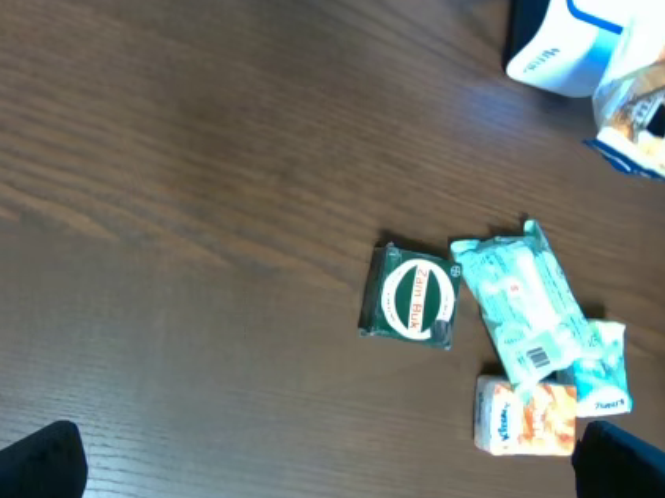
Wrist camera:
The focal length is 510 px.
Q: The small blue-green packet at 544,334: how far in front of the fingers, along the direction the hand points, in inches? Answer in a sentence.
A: The gripper's remaining advance to be level with the small blue-green packet at 544,334 is 9.6 in.
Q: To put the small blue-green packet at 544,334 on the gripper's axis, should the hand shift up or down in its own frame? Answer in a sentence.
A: To aim directly at the small blue-green packet at 544,334, the end effector must shift, in its own frame, down.
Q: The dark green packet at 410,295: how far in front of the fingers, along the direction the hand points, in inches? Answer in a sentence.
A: The gripper's remaining advance to be level with the dark green packet at 410,295 is 9.6 in.
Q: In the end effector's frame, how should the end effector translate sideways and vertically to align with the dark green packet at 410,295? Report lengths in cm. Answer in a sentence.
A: To line the gripper up with the dark green packet at 410,295 in its own frame, it should move 5.9 cm right and 10.1 cm down.
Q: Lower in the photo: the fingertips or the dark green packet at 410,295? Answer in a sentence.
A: In the photo, the fingertips appear lower than the dark green packet at 410,295.
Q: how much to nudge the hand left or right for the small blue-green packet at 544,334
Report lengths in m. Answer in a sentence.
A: The sideways correction needed to align the end effector with the small blue-green packet at 544,334 is 0.160 m right.
